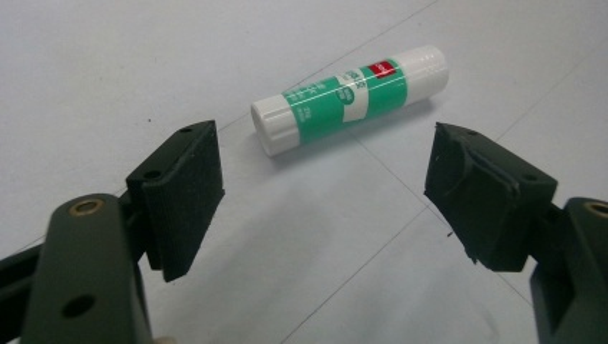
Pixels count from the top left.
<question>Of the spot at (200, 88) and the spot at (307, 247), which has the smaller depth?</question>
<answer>It's the spot at (307, 247).</answer>
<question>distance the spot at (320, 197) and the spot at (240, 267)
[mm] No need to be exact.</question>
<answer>46 mm</answer>
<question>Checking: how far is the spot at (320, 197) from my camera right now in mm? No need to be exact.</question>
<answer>The depth is 142 mm.</answer>
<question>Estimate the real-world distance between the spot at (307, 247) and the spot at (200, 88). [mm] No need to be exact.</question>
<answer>It's about 103 mm.</answer>
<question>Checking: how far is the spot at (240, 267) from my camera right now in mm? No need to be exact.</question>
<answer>Around 127 mm.</answer>
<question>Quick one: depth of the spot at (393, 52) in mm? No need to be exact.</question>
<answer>That's 185 mm.</answer>
